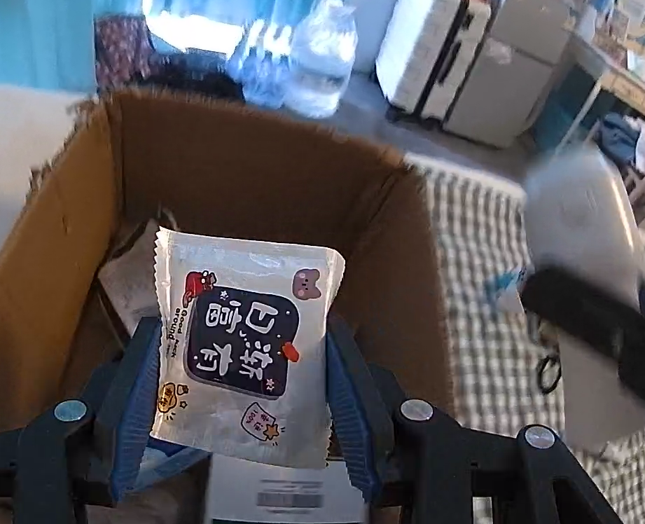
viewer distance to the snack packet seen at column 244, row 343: 4.3 in
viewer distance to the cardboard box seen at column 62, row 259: 8.8 in
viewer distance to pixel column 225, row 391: 4.3 in
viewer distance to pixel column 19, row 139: 14.1 in
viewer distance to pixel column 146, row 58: 51.8 in
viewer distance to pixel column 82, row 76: 41.9 in
